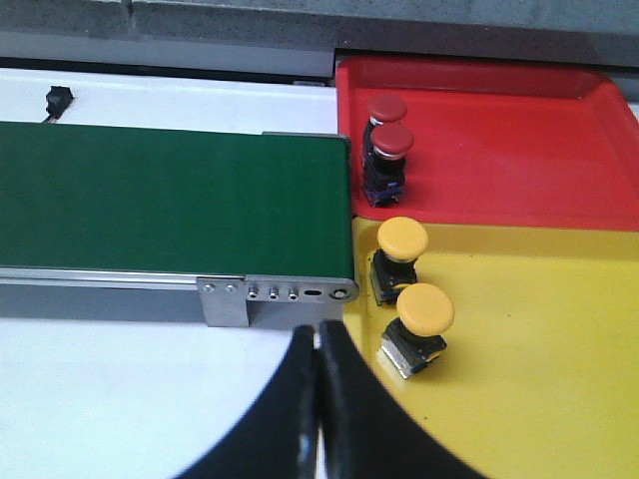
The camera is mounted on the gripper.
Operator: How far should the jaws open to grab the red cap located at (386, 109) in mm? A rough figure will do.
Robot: 35 mm
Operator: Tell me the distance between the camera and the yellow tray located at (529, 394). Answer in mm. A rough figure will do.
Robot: 364 mm
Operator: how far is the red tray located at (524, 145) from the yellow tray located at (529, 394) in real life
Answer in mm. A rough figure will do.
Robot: 284 mm
